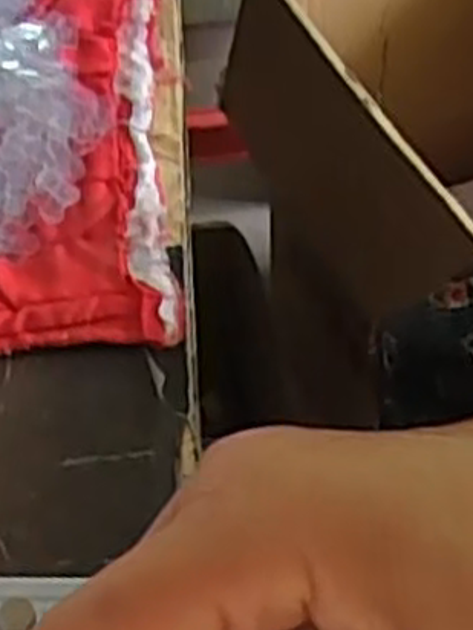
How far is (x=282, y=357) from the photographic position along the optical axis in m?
1.06

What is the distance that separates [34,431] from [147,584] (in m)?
0.21

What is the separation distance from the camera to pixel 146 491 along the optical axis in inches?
13.99

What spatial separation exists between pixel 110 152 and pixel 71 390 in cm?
10.6

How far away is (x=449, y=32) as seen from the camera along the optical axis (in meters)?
0.99

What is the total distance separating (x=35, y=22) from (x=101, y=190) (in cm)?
9.7

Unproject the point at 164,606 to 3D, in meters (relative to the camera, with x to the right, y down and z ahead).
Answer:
(-0.011, 0.045, 0.166)

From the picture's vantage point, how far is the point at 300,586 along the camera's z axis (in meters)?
0.17

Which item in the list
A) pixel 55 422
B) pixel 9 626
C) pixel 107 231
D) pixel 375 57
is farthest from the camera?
pixel 375 57

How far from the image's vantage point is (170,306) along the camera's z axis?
1.282 ft

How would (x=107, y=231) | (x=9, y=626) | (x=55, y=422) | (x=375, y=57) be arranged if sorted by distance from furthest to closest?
(x=375, y=57), (x=107, y=231), (x=55, y=422), (x=9, y=626)

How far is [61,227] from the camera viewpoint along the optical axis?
415mm

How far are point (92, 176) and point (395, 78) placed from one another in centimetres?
64.4

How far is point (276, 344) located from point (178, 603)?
0.88 meters

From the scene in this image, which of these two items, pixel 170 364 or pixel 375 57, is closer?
pixel 170 364

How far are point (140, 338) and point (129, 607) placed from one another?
8.79 inches

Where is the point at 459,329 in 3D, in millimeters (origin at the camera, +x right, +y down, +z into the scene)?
(47, 3, 233)

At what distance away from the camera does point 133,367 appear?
0.38 metres

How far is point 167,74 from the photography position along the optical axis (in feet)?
1.52

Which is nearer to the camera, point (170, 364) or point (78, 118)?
point (170, 364)

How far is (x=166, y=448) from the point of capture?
1.202 feet

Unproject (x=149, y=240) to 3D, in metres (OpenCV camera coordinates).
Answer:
(-0.033, -0.027, 0.409)

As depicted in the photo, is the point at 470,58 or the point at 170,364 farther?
the point at 470,58
